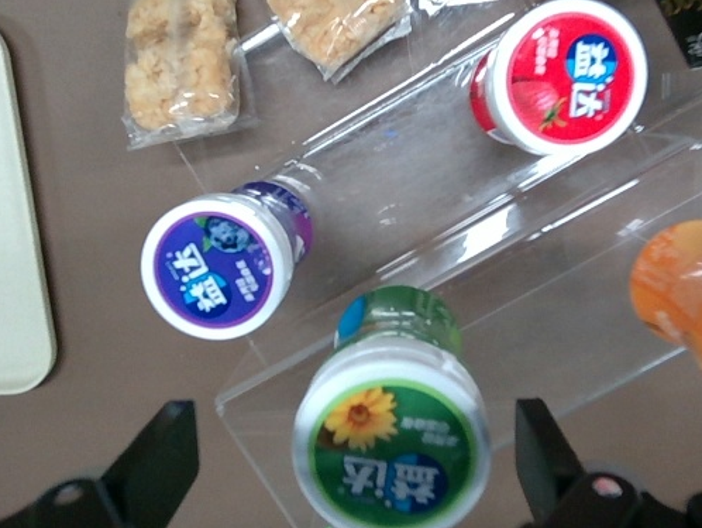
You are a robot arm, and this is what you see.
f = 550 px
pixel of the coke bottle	not found
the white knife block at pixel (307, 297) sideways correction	no white knife block visible
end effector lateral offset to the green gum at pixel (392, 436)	right: 0.9 cm
